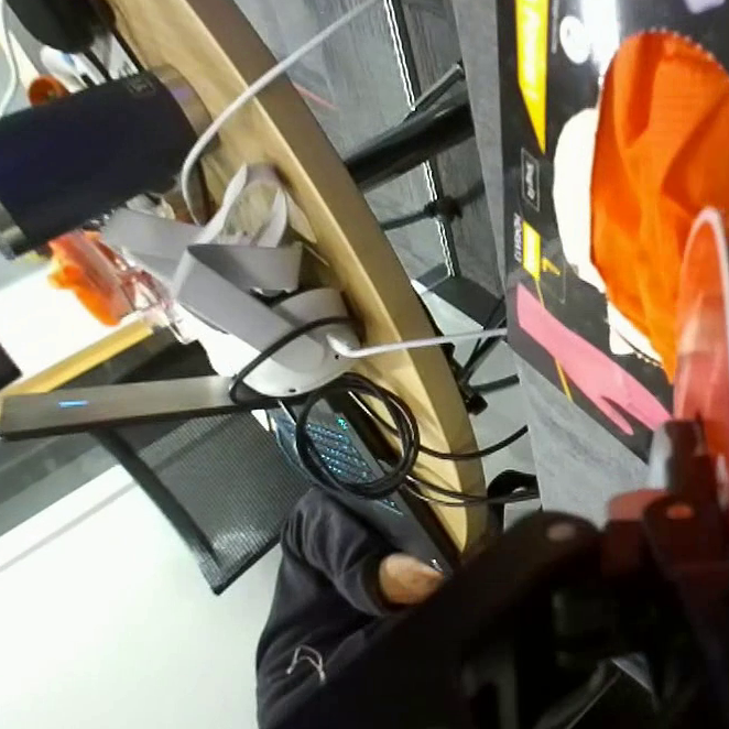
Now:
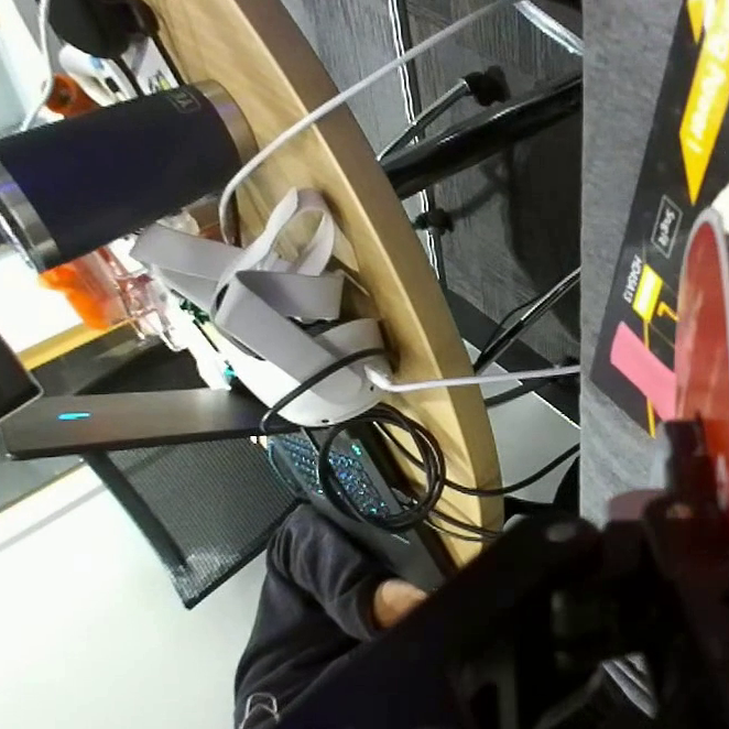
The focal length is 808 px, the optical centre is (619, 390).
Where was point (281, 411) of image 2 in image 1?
[246, 381]
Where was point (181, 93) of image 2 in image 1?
[137, 78]
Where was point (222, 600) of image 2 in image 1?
[249, 585]
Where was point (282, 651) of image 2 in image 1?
[298, 629]
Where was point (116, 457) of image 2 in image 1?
[143, 452]
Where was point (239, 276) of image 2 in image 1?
[190, 250]
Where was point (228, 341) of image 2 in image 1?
[193, 317]
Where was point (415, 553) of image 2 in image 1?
[409, 524]
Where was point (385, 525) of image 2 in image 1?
[365, 493]
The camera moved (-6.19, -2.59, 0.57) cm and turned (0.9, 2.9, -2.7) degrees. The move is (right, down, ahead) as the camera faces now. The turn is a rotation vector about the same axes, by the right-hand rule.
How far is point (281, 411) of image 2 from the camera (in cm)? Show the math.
Match in image 1: (246, 381)
Lens distortion: small
Without the rotation = (246, 381) rotated by (-0.9, -2.9, 2.7) degrees = (196, 375)
Disparity in x = 196 - 281 = -85 px
Pixels from centre = 196 - 619 = -423 px
Depth = (focal length · move right - pixels from centre · move ahead) / disparity = (808 · (-6.19) - (-423) · 0.57) / (-85) = (-5001.52 - (-241.11)) / (-85) = -4760.41 / (-85) = 56.0 cm
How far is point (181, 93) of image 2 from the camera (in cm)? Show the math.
Match in image 1: (137, 78)
Lens distortion: small
Without the rotation = (137, 78) rotated by (-0.9, -2.9, 2.7) degrees = (99, 59)
Disparity in x = 99 - 181 = -82 px
Pixels from centre = 99 - 619 = -520 px
Depth = (focal length · move right - pixels from centre · move ahead) / disparity = (808 · (-6.19) - (-520) · 0.57) / (-82) = (-5001.52 - (-296.4)) / (-82) = -4705.12 / (-82) = 57.4 cm
